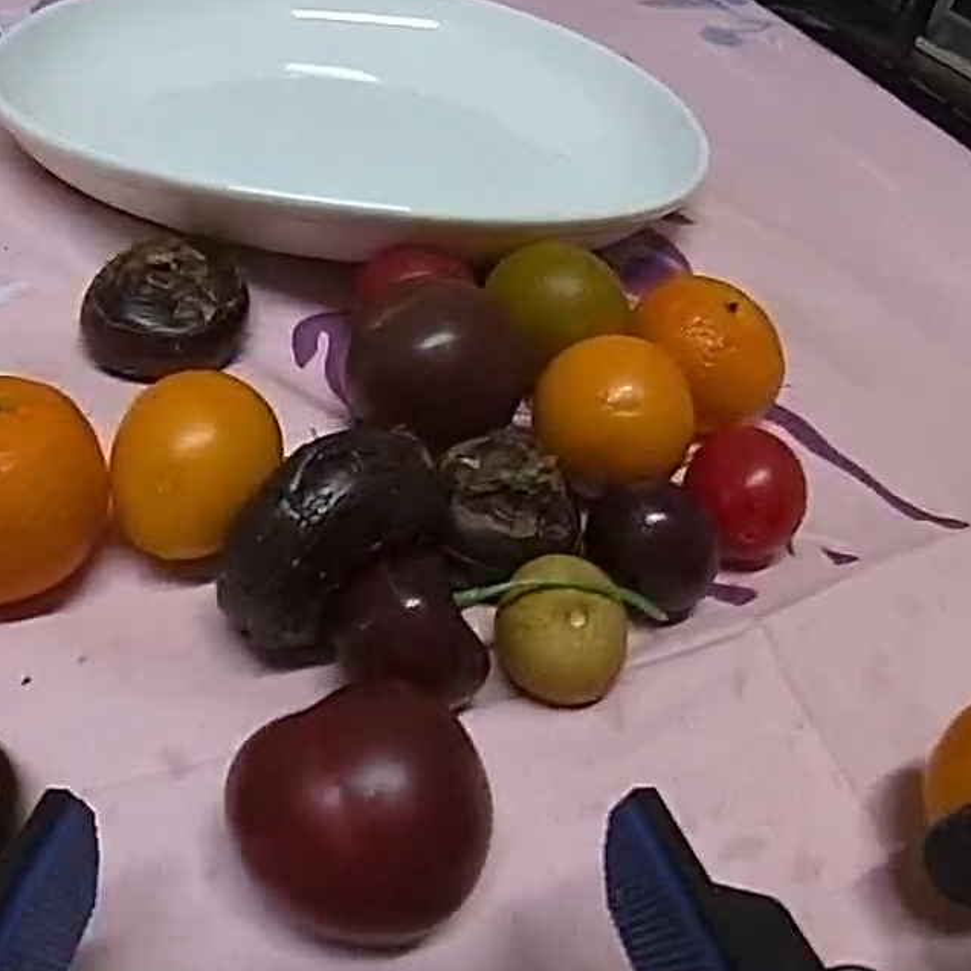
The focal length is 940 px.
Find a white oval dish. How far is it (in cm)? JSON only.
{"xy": [335, 135], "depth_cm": 31.0}
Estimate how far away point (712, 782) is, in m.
0.16
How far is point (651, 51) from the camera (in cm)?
43.9
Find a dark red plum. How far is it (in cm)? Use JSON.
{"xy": [361, 814], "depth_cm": 12.4}
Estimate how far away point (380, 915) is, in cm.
12.7
